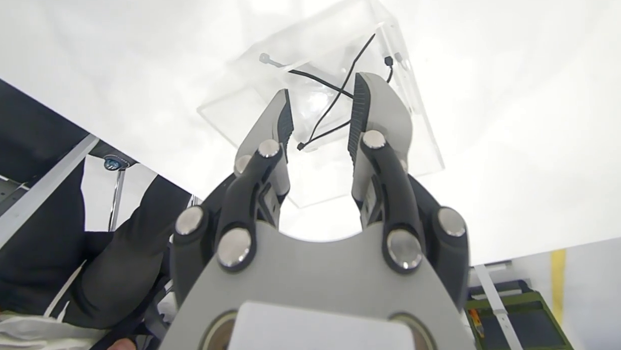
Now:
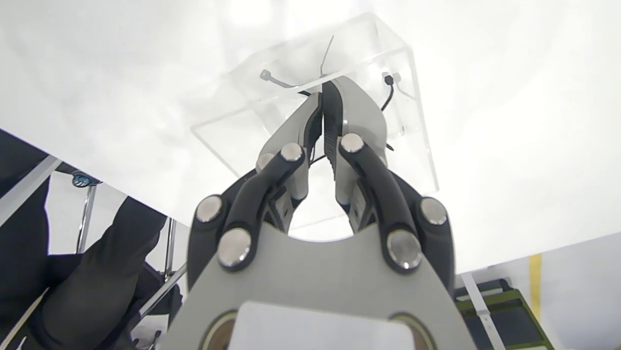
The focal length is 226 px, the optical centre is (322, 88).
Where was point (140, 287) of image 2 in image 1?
[165, 265]
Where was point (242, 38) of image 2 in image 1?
[251, 21]
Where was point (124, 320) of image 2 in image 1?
[151, 293]
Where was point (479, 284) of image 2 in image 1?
[497, 284]
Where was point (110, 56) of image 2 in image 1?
[134, 40]
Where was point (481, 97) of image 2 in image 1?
[491, 81]
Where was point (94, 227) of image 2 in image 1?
[123, 208]
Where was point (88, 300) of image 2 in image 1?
[119, 274]
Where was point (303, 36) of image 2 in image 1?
[309, 18]
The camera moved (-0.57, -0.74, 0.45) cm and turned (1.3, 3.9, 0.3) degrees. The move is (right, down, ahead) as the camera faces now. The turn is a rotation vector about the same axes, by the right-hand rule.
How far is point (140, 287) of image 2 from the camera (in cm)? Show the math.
Match in image 1: (165, 265)
Lens distortion: small
Corrected for the turn = (165, 265) rotated by (-1.3, -3.9, -0.3) degrees = (139, 284)
Parallax in y = 284 − 287 = -3 px, too small to triangulate
Depth by eye ≈ 73.3 cm
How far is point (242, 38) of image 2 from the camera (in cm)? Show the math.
Match in image 1: (251, 21)
Lens distortion: small
Corrected for the turn = (251, 21) rotated by (-1.3, -3.9, -0.3) degrees = (234, 25)
Parallax in y = 25 − 38 = -13 px
Pixels from centre = 25 − 88 = -63 px
Depth = (focal length × move down − pixels from centre × move ahead) ÷ parallax = (226 × (-0.74) − (-63) × 0.45) ÷ (-13) = (-167.24 − (-28.35)) ÷ (-13) = -138.89 ÷ (-13) = 10.7 cm
